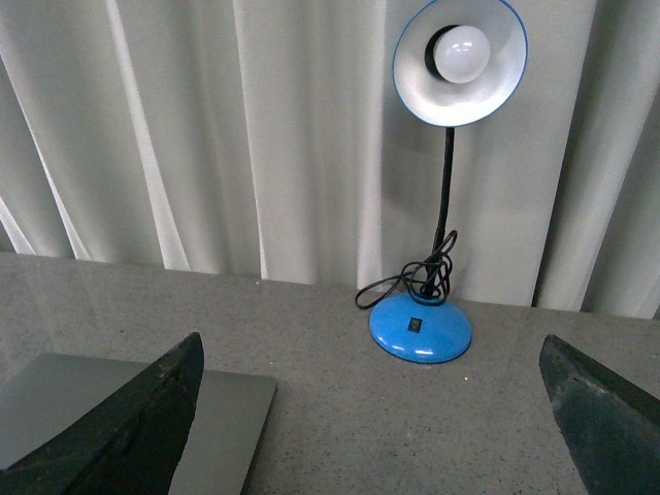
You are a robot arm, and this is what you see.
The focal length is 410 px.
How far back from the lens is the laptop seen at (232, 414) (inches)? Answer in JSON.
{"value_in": 16.9}
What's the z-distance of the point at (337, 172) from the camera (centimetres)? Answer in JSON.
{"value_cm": 60.1}
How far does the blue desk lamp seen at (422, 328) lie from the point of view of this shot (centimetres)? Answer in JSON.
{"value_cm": 52.6}
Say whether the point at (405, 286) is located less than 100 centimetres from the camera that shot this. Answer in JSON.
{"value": true}
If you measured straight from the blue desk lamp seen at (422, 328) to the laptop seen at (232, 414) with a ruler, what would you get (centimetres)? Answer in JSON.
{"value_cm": 25.1}
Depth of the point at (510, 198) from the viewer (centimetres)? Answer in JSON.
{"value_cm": 53.3}
